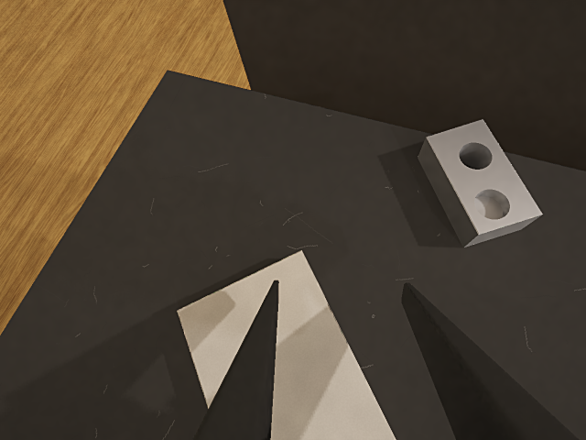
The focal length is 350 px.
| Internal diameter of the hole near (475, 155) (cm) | 2.0 cm |
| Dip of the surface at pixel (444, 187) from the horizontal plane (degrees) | 90 degrees |
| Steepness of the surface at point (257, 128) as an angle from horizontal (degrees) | 0 degrees |
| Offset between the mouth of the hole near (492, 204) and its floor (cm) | 1.0 cm |
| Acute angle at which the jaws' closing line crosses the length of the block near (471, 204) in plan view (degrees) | 73 degrees |
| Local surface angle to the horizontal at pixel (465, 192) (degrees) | 0 degrees |
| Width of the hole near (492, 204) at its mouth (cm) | 2.0 cm |
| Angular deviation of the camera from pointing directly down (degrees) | 22 degrees |
